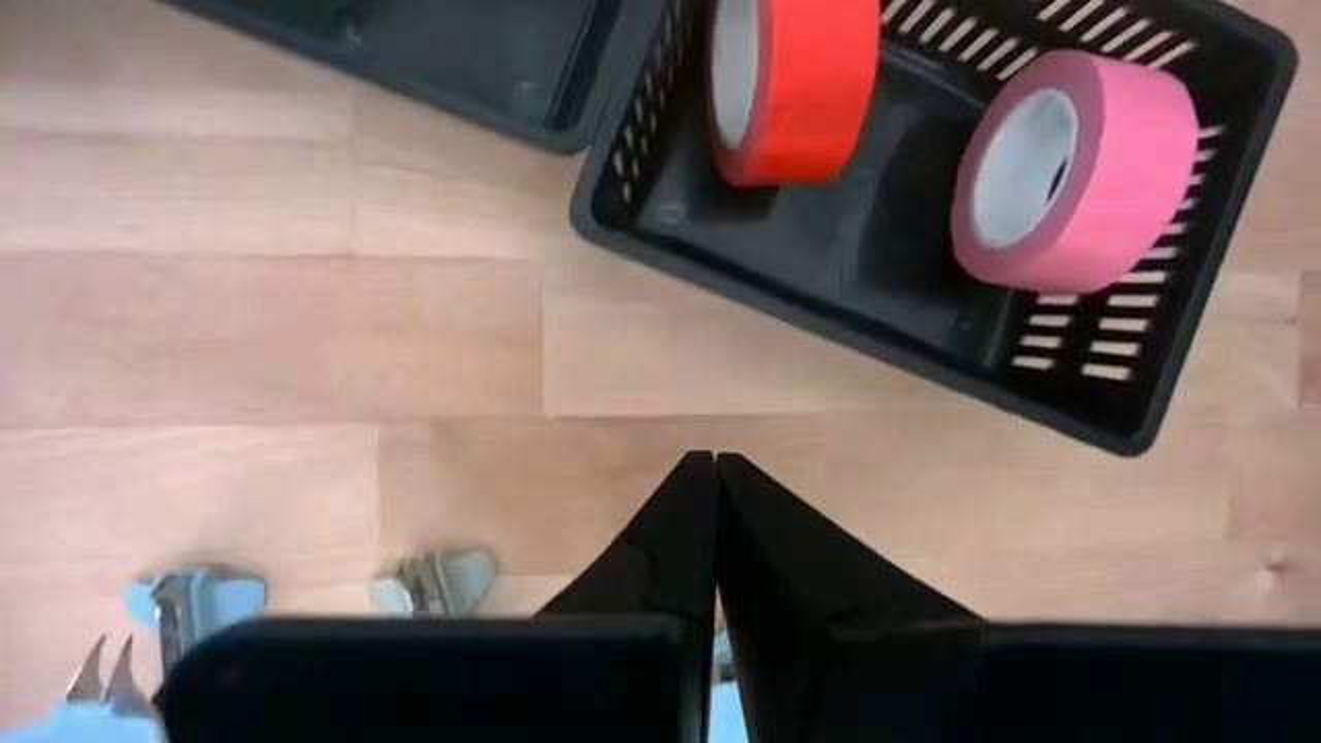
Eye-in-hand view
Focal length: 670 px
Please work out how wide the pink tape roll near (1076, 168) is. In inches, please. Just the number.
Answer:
2.4
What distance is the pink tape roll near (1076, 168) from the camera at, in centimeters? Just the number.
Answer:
16.1
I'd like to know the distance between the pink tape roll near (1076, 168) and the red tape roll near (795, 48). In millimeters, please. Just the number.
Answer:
76
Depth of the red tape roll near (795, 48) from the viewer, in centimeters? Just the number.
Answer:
14.5
